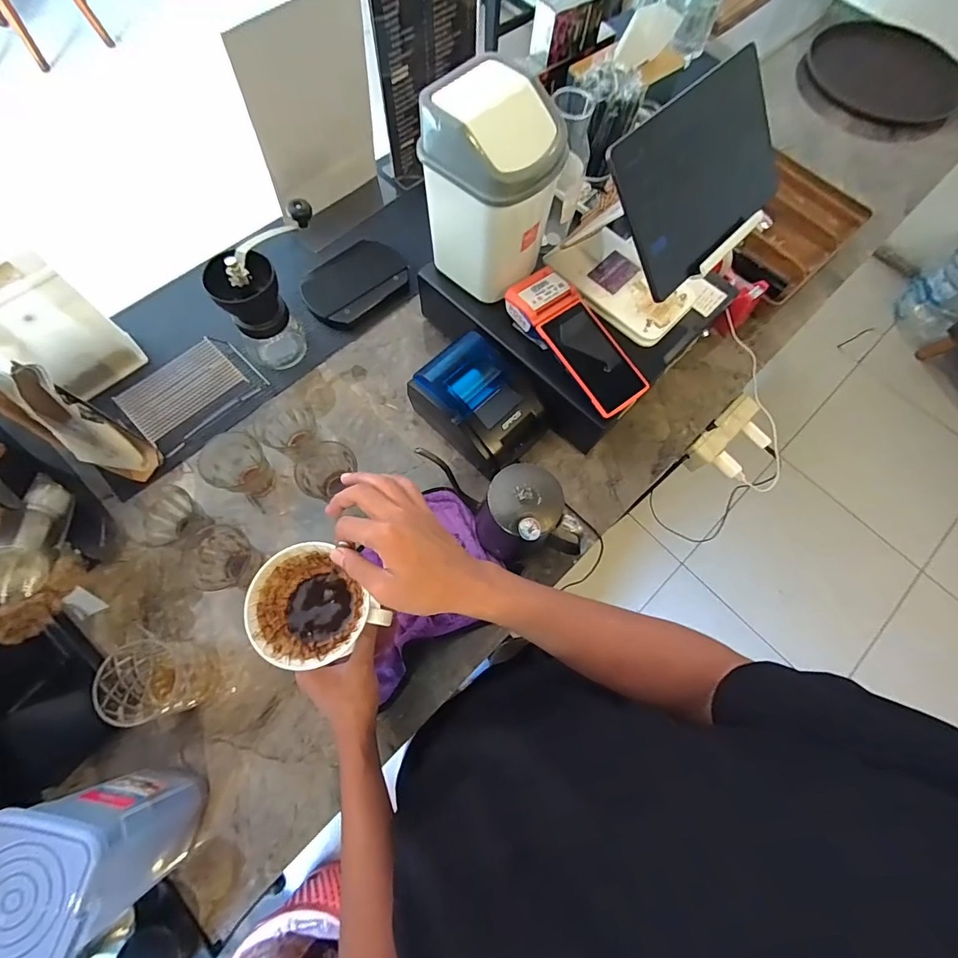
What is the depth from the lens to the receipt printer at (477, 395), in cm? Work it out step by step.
Opposite edges: (434, 357), (528, 450)
Actual size across the view ≈ 18.9 cm
Size in the image = sqrt((528 - 434)^2 + (450 - 357)^2) = 132 px
Focal length ≈ 450 px
Depth = focal length * actual size / size in the image = 450 * 18.9 / 132 = 64.4 cm
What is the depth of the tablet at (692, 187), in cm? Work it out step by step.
Opposite edges: (753, 44), (656, 300)
Actual size across the view ≈ 28.9 cm
Size in the image = sqrt((753 - 656)^2 + (300 - 44)^2) = 274 px
Depth = focal length * actual size / size in the image = 450 * 28.9 / 274 = 47.5 cm
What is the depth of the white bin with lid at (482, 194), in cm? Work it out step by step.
Opposite edges: (466, 61), (502, 299)
Actual size across the view ≈ 29.7 cm
Size in the image = sqrt((502 - 466)^2 + (299 - 61)^2) = 241 px
Depth = focal length * actual size / size in the image = 450 * 29.7 / 241 = 55.5 cm
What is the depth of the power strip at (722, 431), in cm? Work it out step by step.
Opposite edges: (755, 401), (689, 469)
Actual size across the view ≈ 15.8 cm
Size in the image = sqrt((755 - 689)^2 + (469 - 401)^2) = 95 px
Depth = focal length * actual size / size in the image = 450 * 15.8 / 95 = 74.8 cm
